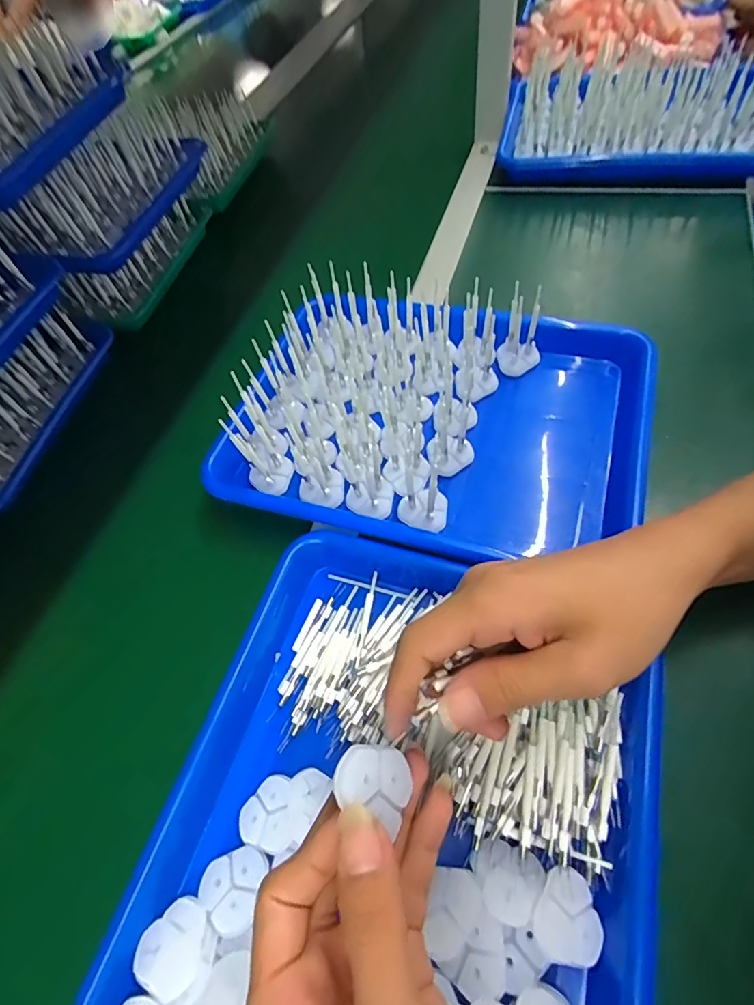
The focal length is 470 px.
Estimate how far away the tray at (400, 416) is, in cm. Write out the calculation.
Opposite edges: (219, 399), (644, 505)
Physical size ≈ 35.9 cm
Apparent size = sqrt((644 - 219)^2 + (505 - 399)^2) = 438 px
Distance from the camera = focal length * physical size / apparent size = 470 * 35.9 / 438 = 38.5 cm
